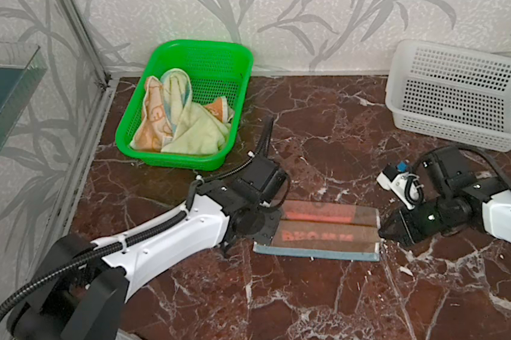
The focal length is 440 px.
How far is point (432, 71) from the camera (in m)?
1.207
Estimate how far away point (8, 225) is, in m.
0.889
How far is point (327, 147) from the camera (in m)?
1.093
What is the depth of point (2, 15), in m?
0.875
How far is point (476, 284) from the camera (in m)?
0.877
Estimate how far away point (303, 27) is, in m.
1.172
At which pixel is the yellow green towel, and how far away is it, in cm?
(196, 129), 103.8 cm
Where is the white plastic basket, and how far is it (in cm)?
(492, 101), 117.5 cm
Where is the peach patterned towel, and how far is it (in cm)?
(154, 130), 103.4 cm
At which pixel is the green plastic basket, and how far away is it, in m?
(184, 110), 1.066 m
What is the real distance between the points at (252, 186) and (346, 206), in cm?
34.9
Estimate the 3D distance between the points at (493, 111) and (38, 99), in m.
1.104
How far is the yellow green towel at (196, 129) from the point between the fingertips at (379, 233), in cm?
47.6
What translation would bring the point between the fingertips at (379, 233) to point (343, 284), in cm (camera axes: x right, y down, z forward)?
-6.9, 10.4, 1.2
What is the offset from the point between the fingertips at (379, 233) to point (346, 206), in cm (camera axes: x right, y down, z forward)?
-5.3, -3.0, 11.5
